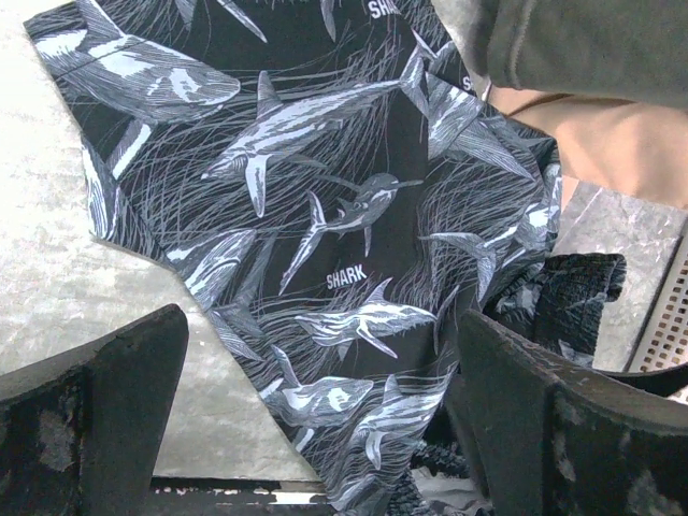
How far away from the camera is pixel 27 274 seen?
202 millimetres

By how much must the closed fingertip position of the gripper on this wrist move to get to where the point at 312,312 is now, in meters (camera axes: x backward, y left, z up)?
(-0.113, 0.010, -0.012)

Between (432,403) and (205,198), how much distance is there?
0.606 ft

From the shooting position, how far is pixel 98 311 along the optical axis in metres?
0.221

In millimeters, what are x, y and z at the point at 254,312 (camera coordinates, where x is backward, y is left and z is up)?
(-253, 49, -30)

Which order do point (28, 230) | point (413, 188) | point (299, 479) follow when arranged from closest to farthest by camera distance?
1. point (28, 230)
2. point (413, 188)
3. point (299, 479)

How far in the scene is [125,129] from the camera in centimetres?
20.7

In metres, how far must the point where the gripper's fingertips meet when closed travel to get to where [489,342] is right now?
0.054

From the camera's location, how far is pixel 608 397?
0.260 ft

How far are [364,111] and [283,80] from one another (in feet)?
0.144

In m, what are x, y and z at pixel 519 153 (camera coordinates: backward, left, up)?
(-0.266, -0.101, 0.060)

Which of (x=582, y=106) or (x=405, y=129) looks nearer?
(x=405, y=129)

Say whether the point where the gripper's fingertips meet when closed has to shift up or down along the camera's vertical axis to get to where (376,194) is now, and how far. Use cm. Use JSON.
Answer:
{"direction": "up", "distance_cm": 5.3}

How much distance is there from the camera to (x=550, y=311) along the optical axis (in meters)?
0.320

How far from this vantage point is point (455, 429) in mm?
299

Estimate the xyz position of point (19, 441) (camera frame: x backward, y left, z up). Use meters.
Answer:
(-0.071, 0.051, -0.029)

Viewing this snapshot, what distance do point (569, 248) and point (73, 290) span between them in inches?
15.24

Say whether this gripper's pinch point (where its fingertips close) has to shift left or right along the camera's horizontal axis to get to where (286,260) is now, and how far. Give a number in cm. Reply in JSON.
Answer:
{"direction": "left", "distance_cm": 2.3}

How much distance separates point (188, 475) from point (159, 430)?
0.169 meters

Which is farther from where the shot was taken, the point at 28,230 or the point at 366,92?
the point at 366,92

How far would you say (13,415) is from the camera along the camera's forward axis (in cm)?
7.0

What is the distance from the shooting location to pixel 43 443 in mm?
77

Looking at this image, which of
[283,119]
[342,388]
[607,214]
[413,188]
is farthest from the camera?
[607,214]

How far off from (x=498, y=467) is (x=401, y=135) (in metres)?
0.179

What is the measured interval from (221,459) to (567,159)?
0.944 feet

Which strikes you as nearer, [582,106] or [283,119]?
[283,119]

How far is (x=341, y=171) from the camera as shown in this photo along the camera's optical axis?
0.243m
